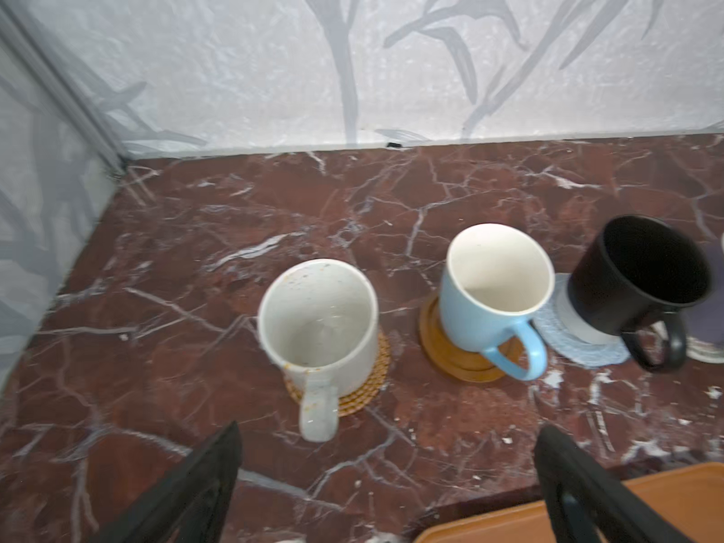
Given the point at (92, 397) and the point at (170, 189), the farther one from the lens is the point at (170, 189).
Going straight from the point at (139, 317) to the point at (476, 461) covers 14.9 in.
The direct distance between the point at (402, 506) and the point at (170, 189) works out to 19.1 in.
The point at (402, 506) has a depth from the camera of 9.8 in.
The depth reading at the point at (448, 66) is 17.8 in.
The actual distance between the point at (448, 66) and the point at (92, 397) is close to 22.8 in.
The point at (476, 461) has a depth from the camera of 10.3 in.
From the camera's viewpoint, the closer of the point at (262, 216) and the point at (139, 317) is the point at (139, 317).
